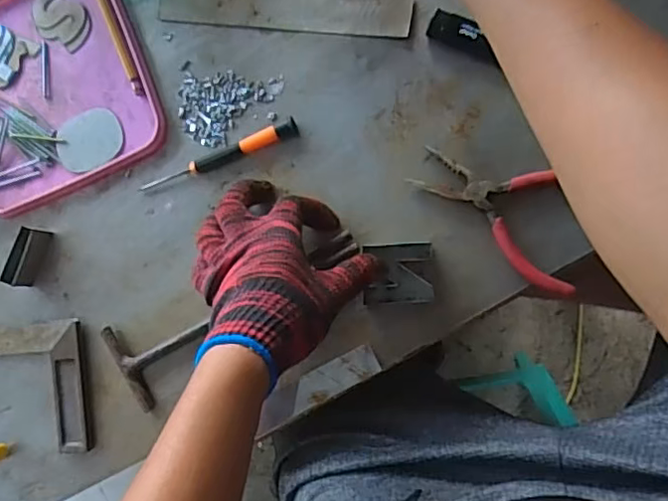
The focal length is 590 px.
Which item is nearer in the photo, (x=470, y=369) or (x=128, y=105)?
(x=128, y=105)

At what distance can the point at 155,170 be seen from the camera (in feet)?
1.651

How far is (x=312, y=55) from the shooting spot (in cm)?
49.2

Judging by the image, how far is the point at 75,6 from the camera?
51.8 cm

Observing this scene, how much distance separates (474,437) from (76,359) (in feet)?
1.118

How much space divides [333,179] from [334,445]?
22.4cm

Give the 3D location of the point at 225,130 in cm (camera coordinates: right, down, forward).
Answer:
(-9.2, -10.2, 50.0)

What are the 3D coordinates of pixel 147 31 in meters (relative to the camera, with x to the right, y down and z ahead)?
(-0.162, -0.191, 0.511)

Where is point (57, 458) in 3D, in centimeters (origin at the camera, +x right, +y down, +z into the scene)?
(-24.5, 18.4, 51.7)

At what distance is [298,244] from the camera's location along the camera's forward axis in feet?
1.425

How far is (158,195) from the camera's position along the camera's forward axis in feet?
1.666

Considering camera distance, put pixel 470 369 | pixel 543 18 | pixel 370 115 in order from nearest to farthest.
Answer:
pixel 543 18, pixel 370 115, pixel 470 369

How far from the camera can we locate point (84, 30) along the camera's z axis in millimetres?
517

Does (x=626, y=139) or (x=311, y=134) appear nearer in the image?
(x=626, y=139)

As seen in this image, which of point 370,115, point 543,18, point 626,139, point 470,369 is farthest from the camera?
point 470,369

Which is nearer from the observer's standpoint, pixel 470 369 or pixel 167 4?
pixel 167 4

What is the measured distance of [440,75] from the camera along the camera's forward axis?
18.89 inches

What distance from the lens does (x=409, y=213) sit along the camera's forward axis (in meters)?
0.480

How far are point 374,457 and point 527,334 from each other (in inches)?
31.82

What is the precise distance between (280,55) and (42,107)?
0.720 ft

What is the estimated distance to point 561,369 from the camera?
1.190 meters

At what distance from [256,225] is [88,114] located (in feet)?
0.650

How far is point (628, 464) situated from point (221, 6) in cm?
47.8
